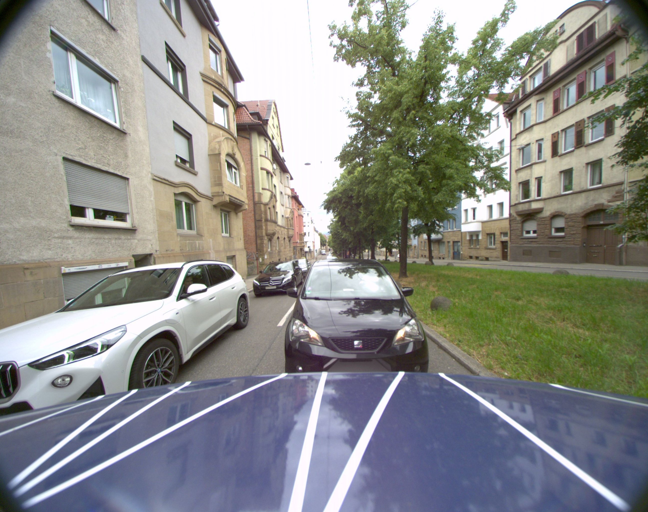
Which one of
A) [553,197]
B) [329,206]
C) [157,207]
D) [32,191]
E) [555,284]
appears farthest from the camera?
[553,197]

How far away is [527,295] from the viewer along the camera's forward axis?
6.04 m

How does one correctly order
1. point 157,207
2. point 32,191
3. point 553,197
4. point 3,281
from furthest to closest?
point 553,197 > point 157,207 > point 32,191 > point 3,281

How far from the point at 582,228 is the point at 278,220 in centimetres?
2819

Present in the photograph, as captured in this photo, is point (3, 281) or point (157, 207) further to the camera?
point (157, 207)

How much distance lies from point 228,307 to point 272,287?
4713mm

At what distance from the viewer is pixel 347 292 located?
4.15m

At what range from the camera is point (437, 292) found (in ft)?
26.2

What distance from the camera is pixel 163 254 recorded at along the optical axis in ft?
29.8

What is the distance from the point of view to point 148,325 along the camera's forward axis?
2.69 m

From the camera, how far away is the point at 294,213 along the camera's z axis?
37.7m

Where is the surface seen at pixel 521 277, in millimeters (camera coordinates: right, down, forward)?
(8033, 786, 9309)

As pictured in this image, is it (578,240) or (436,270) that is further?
(578,240)

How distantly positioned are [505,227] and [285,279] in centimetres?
2531

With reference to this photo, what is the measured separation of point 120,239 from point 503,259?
31131 mm

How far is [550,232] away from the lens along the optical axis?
19.0 metres

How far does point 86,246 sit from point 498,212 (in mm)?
31756

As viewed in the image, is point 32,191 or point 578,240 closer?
point 32,191

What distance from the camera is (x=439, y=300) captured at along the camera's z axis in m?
6.63

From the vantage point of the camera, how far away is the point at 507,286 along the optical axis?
7858 mm

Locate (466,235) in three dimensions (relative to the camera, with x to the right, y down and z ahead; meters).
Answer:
(19.07, -3.06, 30.83)

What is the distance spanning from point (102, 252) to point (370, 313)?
806 cm

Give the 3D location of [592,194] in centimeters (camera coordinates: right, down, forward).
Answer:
(1857, -446, 1581)
